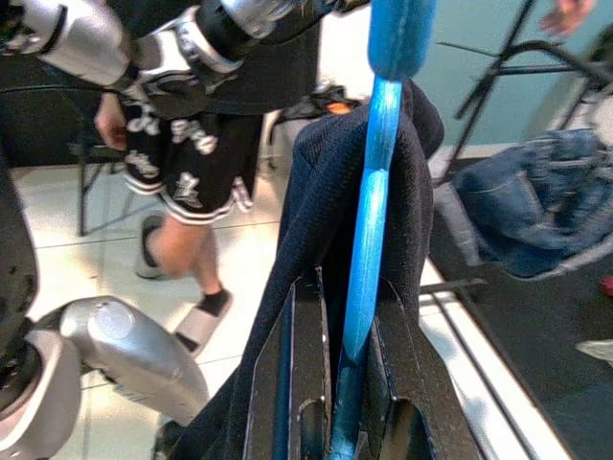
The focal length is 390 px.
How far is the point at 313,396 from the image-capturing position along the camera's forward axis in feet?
0.207

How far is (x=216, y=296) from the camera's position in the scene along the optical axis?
1.174 meters

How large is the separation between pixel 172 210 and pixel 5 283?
51.4 cm

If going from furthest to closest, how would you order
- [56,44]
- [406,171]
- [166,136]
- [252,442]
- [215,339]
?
[215,339] > [166,136] > [56,44] > [406,171] > [252,442]

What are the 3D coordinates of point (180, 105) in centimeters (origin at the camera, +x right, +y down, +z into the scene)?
(-12.6, -12.1, 38.9)

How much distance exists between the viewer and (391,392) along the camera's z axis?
6.5 centimetres

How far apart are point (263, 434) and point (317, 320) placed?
2.3 cm

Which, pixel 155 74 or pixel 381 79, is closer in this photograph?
pixel 381 79

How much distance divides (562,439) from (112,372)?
1.032 meters

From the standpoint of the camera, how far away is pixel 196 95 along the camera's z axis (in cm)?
38.5

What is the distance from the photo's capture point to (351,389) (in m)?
0.078

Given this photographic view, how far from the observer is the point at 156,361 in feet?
1.558

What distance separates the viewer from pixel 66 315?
427 mm

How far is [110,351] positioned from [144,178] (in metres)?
0.415

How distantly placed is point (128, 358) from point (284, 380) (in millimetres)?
443

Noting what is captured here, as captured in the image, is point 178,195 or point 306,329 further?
point 178,195

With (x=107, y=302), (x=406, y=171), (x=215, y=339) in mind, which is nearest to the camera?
(x=406, y=171)

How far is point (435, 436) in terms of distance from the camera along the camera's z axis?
6.0 cm

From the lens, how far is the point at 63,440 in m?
0.355

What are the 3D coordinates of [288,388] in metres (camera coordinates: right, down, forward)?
(-0.003, 0.028, 0.066)

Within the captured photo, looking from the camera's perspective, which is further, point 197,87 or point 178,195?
point 178,195

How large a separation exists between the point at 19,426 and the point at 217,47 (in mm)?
361

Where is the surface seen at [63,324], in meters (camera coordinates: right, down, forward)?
(-0.262, 0.106, 0.415)
